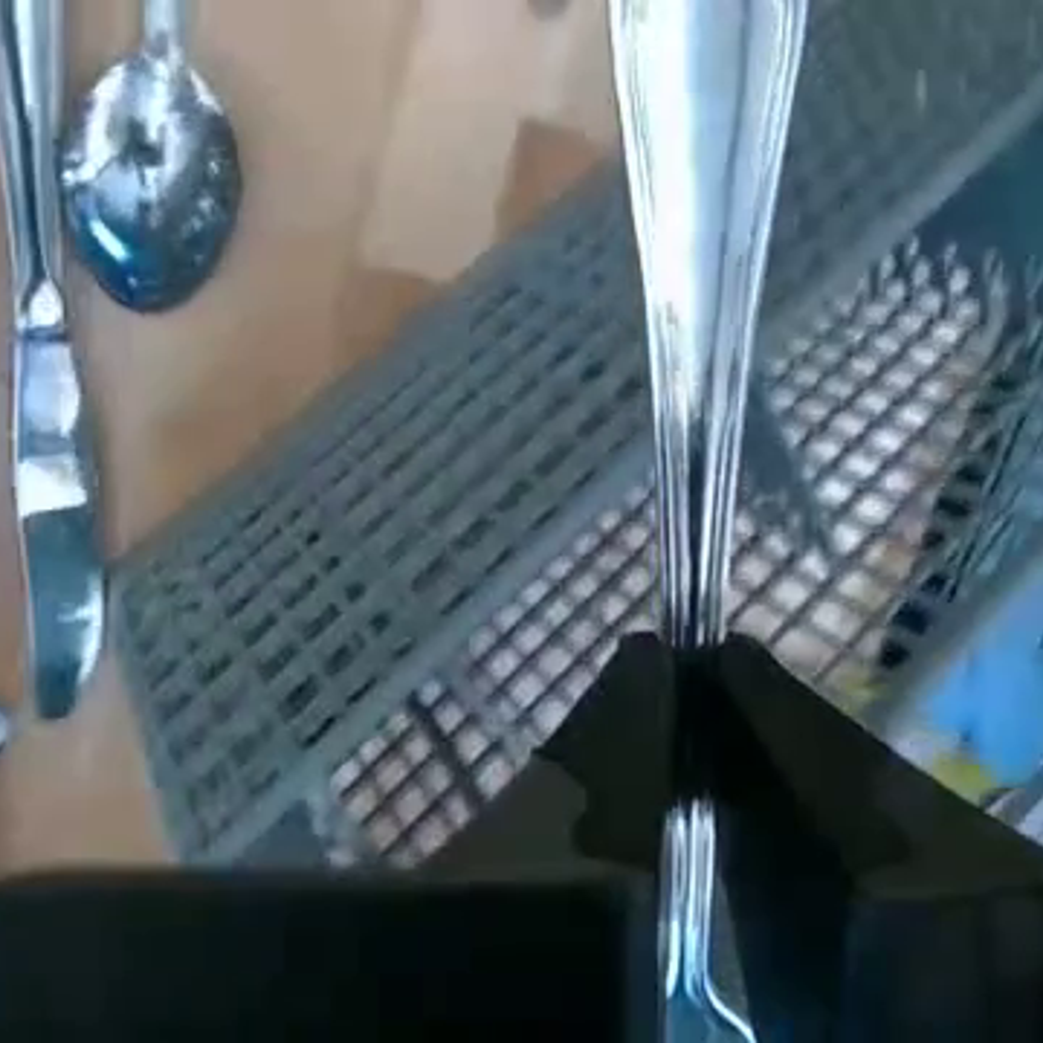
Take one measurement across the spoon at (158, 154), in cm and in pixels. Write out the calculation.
Real size ≈ 4.1 cm
Opposite edges: (61, 171), (235, 142)
Size in pixels = √((235 - 61)² + (171 - 142)²) = 176 px
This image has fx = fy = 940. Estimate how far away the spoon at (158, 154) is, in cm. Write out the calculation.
Distance from the camera = focal length × real size / size in pixels = 940 × 4.1 / 176 = 21.9 cm
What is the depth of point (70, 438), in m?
0.23
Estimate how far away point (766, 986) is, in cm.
7.7
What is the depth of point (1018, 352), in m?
0.27
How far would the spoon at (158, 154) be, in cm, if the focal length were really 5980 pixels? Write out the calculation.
Distance from the camera = focal length × real size / size in pixels = 5980 × 4.1 / 176 = 139.3 cm
